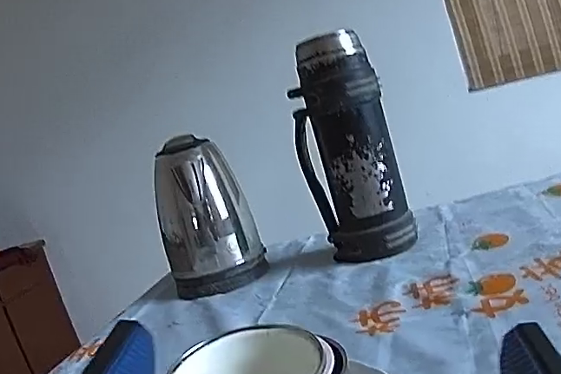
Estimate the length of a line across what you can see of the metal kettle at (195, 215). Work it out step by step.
Actual span ≈ 14.5 cm
Edge pixels: (160, 226), (245, 200)
Span in the image = √((245 - 160)² + (226 - 200)²) = 89 px
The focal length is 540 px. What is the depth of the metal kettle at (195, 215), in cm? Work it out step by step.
Distance from the camera = focal length · actual span / span in the image = 540 · 14.5 / 89 = 88.0 cm
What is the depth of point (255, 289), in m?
0.78
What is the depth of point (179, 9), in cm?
208.5
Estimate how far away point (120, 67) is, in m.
2.19
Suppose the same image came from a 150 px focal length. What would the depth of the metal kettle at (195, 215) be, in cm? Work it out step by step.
Distance from the camera = focal length · actual span / span in the image = 150 · 14.5 / 89 = 24.4 cm
